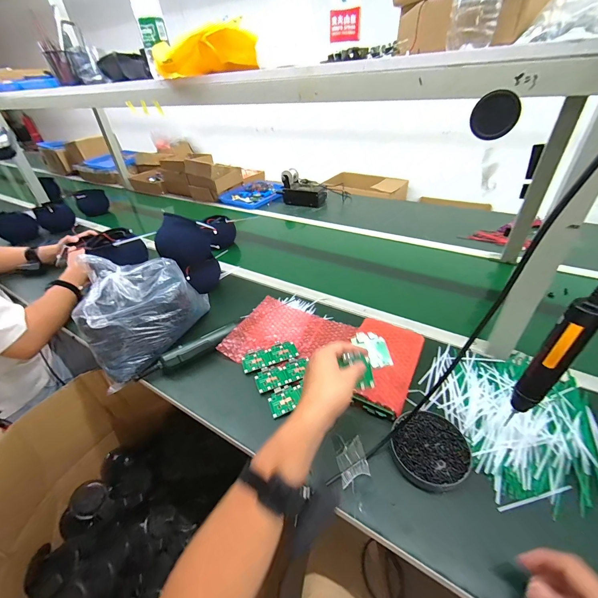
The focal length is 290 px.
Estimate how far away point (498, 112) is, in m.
0.42
